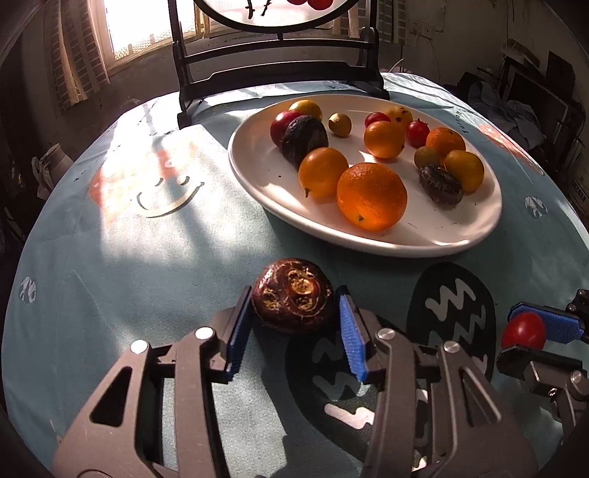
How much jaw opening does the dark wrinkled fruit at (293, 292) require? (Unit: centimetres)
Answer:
approximately 4.1 centimetres
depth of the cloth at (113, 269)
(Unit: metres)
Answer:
approximately 0.134 metres
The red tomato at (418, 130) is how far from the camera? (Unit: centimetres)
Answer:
approximately 20.8 centimetres
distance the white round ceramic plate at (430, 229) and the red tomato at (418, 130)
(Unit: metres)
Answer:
approximately 0.136 metres
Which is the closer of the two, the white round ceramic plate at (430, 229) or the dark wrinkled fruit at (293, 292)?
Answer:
the dark wrinkled fruit
